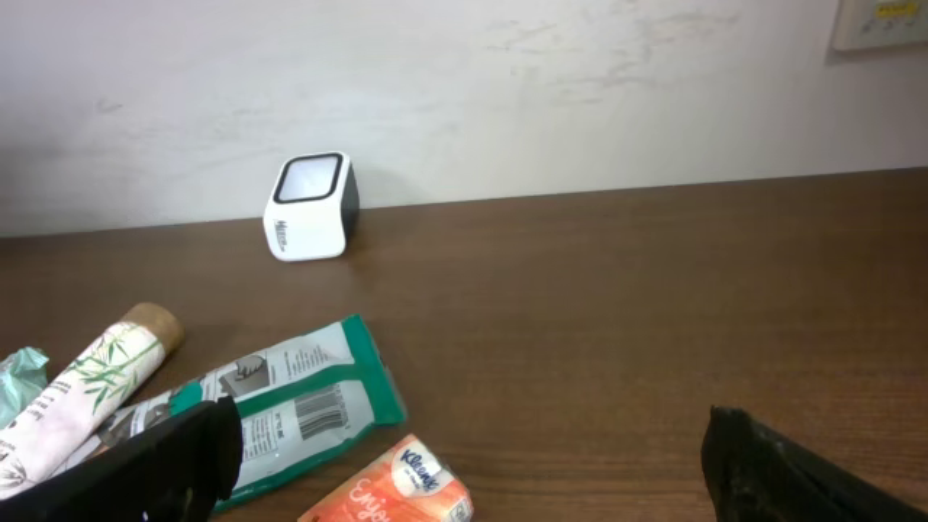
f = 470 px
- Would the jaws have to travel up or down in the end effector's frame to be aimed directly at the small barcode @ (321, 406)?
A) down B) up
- A
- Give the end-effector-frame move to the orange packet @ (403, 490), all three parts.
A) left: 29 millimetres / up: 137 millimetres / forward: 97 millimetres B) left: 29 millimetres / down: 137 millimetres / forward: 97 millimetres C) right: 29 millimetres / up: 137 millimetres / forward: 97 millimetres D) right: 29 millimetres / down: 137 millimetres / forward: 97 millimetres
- B
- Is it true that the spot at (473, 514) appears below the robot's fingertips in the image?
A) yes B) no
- A
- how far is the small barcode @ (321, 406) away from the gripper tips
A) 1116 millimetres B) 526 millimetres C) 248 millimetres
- C
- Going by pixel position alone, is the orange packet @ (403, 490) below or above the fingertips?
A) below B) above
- A
